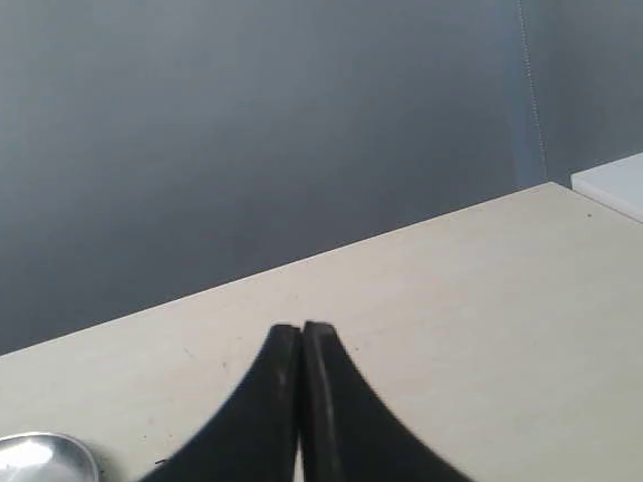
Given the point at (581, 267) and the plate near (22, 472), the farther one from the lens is the point at (581, 267).
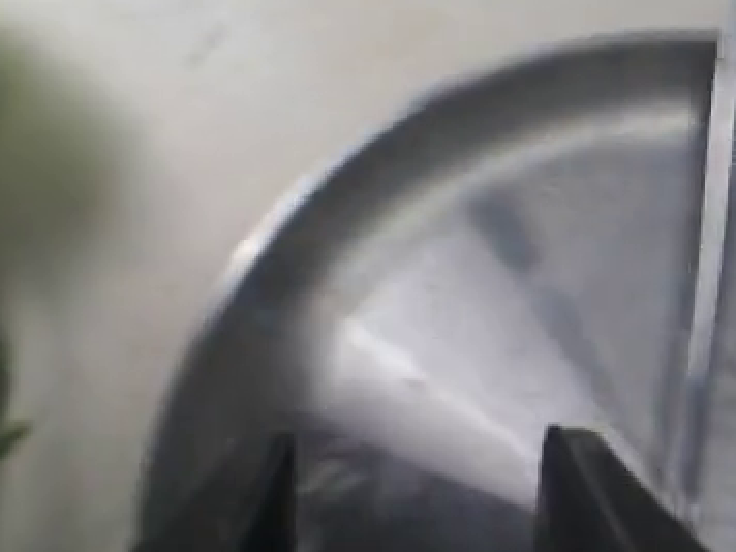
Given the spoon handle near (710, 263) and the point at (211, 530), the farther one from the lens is the spoon handle near (710, 263).
